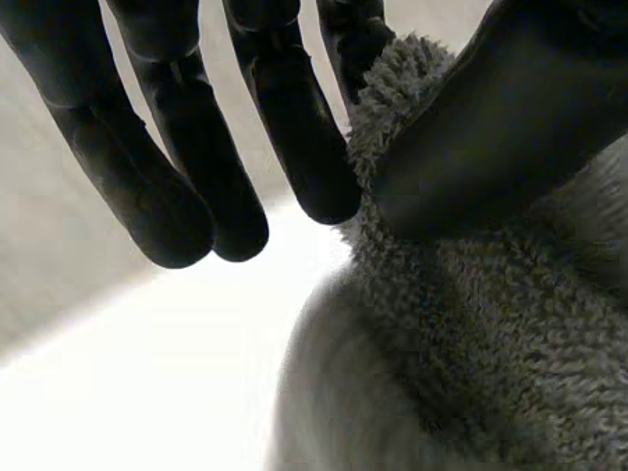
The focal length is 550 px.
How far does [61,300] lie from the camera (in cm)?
59.7

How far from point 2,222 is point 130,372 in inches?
8.40

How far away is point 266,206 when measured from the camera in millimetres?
677

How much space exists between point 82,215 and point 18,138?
0.096 meters

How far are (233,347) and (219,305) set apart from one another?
0.090 metres

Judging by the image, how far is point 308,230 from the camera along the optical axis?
0.678 m

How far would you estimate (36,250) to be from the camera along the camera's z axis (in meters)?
0.580

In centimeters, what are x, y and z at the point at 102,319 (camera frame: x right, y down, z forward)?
(-23.8, 9.5, 61.7)

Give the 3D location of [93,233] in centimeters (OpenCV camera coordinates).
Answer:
(-23.8, -0.2, 60.0)

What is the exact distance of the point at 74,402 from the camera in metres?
0.489

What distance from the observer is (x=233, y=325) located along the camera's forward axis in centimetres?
51.5

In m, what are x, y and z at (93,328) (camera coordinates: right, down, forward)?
(-0.246, 0.104, 0.613)

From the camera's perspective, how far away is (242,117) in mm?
649

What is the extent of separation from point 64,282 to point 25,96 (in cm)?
19.3

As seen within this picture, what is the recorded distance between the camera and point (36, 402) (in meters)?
0.516

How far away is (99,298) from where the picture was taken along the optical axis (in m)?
0.613

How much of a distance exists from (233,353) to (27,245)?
0.877 feet
